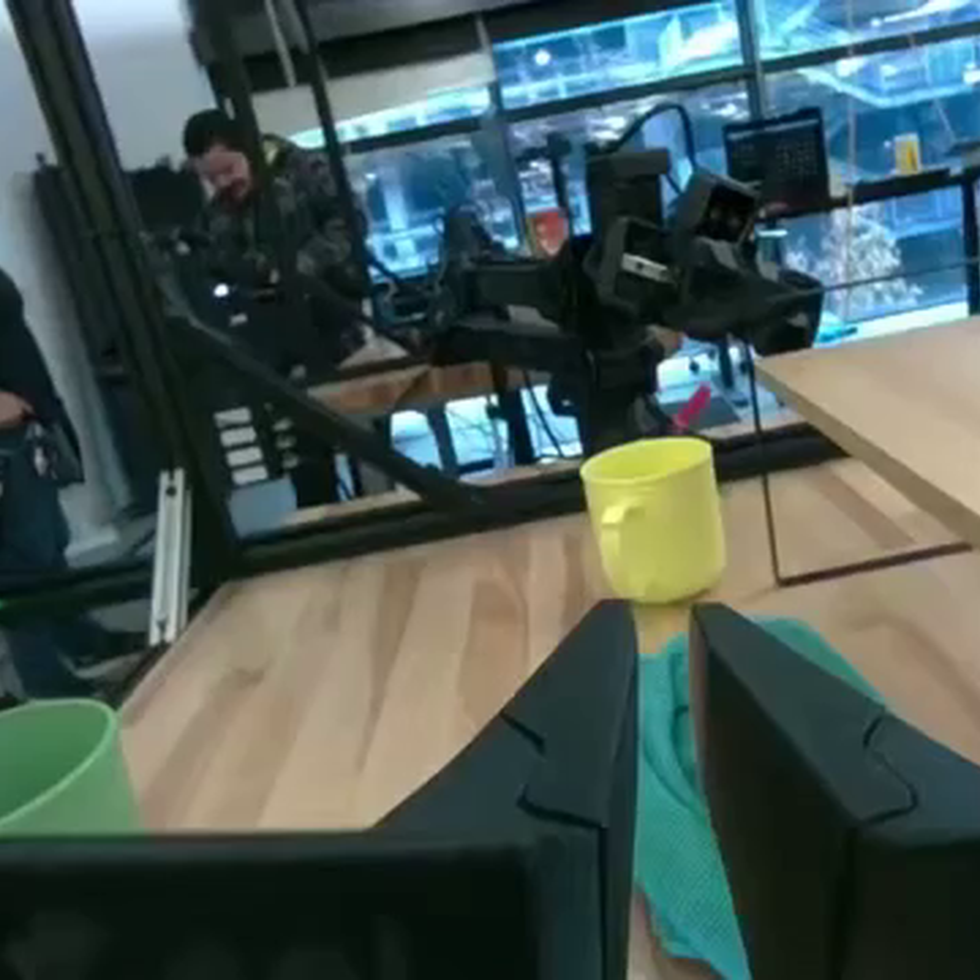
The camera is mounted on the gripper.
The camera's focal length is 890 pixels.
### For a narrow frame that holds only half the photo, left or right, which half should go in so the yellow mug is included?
Right.

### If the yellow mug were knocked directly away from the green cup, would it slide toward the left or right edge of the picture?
Right.

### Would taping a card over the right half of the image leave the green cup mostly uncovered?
Yes.

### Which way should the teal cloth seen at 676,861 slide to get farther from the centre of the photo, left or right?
Right.

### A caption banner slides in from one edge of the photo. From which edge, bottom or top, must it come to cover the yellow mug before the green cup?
Top.

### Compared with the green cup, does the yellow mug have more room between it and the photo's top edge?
No.

